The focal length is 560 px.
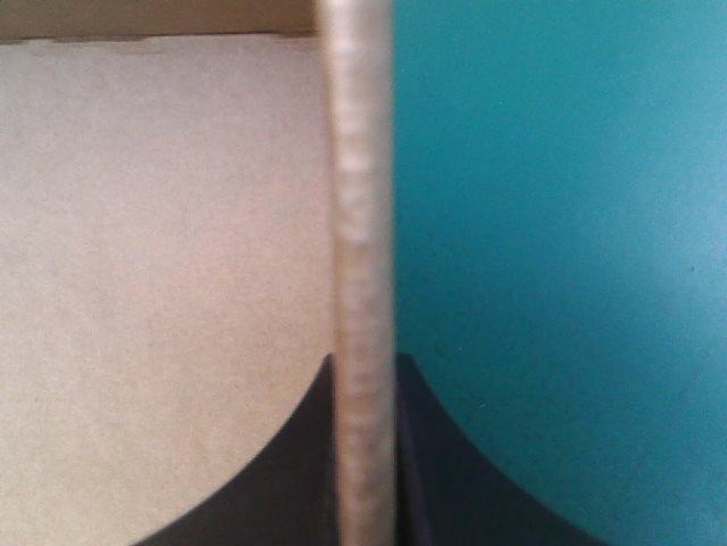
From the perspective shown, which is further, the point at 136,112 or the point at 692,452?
the point at 692,452

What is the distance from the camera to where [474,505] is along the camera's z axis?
68 millimetres

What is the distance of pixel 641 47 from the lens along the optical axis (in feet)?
0.992

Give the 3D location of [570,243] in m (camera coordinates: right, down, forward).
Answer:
(0.112, -0.001, 0.303)

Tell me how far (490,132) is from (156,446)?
25.2 centimetres

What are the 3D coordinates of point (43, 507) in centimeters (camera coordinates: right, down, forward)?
(-11.0, 9.0, 19.5)

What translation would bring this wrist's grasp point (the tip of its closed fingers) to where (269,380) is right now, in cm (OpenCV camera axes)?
(-3.1, 1.1, 5.9)

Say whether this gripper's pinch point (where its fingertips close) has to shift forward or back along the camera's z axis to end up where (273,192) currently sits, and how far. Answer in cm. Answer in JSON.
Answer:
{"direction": "forward", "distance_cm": 4.7}

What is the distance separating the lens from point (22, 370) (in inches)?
7.30

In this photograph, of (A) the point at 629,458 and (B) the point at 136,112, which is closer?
(B) the point at 136,112

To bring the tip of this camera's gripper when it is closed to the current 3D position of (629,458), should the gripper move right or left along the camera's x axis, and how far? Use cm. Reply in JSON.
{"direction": "right", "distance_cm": 12.5}

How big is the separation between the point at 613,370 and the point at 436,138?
0.569 feet

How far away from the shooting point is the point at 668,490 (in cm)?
25.6

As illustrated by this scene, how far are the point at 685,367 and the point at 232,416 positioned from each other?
206 mm

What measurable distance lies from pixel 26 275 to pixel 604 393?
254mm

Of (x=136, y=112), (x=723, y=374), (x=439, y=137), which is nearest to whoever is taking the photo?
(x=136, y=112)

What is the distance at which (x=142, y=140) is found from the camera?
0.555ft

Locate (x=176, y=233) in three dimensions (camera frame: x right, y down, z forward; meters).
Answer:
(-0.058, -0.004, 0.174)

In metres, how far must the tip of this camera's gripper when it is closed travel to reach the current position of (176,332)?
0.084

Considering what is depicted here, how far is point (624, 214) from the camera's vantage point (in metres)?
0.291

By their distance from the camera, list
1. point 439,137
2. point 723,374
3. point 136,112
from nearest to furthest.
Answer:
point 136,112 < point 723,374 < point 439,137

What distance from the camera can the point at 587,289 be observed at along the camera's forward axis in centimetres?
29.2

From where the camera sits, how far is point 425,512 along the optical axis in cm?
6.6

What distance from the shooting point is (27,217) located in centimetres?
17.6

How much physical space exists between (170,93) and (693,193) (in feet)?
0.793

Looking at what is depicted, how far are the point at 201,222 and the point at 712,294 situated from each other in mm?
230

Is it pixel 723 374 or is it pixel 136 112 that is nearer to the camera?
pixel 136 112
